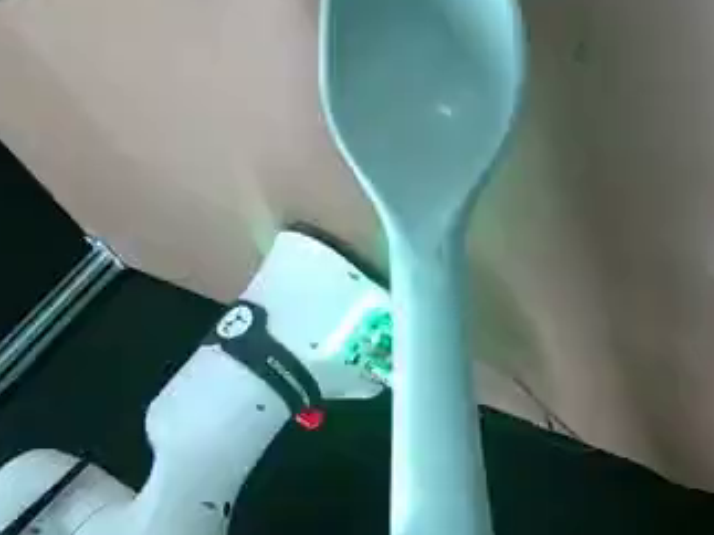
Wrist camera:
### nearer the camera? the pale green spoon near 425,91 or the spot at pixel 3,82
the pale green spoon near 425,91

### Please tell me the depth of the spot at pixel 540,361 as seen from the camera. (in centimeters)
79.5 cm

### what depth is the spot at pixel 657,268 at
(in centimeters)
57.1 cm

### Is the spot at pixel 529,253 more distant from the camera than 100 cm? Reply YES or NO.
NO

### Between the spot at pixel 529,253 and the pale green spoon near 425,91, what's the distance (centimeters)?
53.3 cm

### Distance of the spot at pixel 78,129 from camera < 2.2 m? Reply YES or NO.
YES

